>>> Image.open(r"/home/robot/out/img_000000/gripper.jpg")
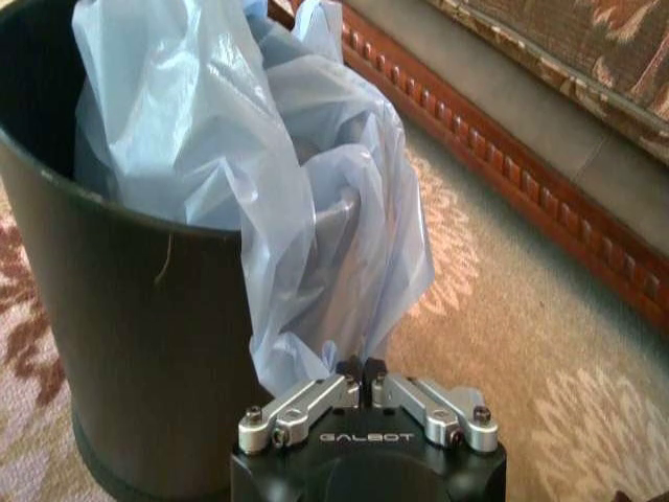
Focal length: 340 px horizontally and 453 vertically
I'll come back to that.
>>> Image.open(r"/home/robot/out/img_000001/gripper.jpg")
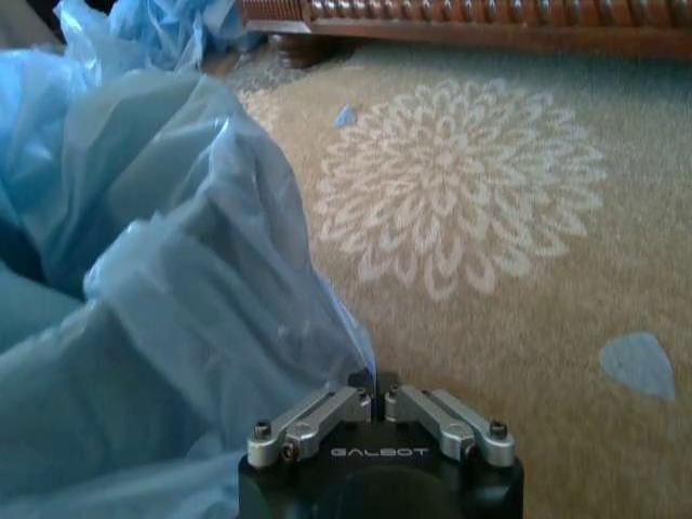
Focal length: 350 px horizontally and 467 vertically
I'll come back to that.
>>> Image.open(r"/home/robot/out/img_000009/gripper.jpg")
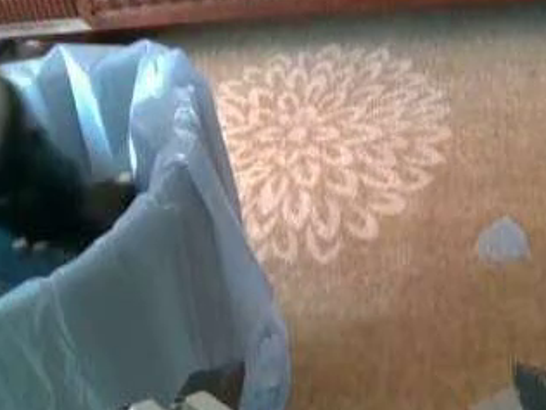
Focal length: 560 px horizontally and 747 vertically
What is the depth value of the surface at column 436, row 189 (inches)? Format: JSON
{"answer_in": 26.9}

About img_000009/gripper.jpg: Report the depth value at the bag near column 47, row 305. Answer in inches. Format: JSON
{"answer_in": 10.7}

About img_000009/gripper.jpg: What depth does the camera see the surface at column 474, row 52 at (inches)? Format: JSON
{"answer_in": 34.4}

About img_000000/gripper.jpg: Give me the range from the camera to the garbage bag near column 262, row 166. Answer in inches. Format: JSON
{"answer_in": 6.4}

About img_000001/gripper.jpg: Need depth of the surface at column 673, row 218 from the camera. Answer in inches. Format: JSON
{"answer_in": 16.5}

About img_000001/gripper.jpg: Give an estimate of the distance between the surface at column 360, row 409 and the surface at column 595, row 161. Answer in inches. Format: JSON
{"answer_in": 20.5}

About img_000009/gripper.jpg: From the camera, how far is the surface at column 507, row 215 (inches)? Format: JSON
{"answer_in": 24.5}

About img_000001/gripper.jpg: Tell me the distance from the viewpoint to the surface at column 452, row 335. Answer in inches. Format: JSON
{"answer_in": 15.6}

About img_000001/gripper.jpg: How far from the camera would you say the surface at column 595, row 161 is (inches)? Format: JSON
{"answer_in": 19.8}

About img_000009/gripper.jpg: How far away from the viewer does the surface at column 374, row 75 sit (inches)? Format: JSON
{"answer_in": 35.5}

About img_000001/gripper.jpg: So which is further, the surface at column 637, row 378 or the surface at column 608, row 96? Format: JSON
{"answer": "surface at column 608, row 96"}

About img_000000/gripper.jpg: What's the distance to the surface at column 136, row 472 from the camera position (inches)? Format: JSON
{"answer_in": 10.3}

